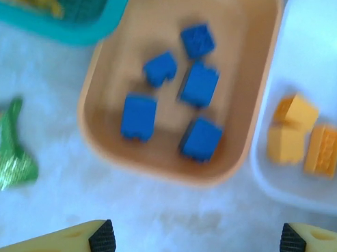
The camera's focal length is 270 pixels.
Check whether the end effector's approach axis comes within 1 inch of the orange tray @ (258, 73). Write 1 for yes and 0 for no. 0
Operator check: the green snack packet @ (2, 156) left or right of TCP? left
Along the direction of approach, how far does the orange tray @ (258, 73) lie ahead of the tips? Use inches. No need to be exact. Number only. 9
